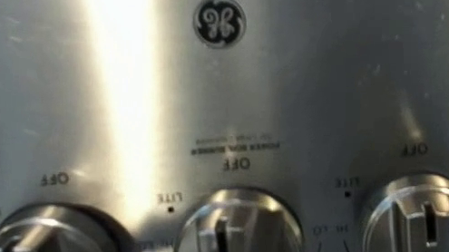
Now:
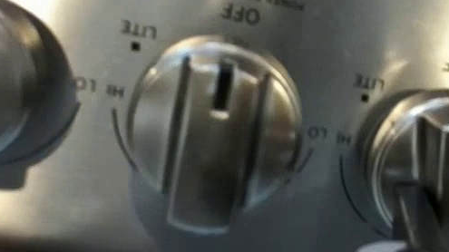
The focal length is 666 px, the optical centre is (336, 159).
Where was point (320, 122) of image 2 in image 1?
[320, 222]
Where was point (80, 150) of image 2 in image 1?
out of view
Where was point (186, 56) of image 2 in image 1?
[199, 216]
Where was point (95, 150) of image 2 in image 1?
out of view
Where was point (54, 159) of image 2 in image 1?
out of view
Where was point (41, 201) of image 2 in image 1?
out of view
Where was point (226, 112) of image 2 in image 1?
out of view
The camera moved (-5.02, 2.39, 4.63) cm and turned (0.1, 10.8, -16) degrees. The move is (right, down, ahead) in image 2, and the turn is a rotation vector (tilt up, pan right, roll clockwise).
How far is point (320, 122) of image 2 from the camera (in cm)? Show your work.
Match in image 1: (320, 222)
Lens distortion: small
With the camera's turn undone = (320, 222) rotated by (-0.1, -10.8, 16) degrees = (176, 200)
Disparity in x = 176 - 320 = -144 px
Pixels from centre = 176 - 336 = -160 px
Depth = (focal length * move right - pixels from centre * move ahead) / disparity = (666 * (-5.02) - (-160) * 4.63) / (-144) = (-3343.32 - (-740.8)) / (-144) = -2602.52 / (-144) = 18.1 cm
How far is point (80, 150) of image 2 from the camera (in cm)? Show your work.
Match in image 1: out of view, so can't triangulate
Depth by eye ≈ 17.6 cm
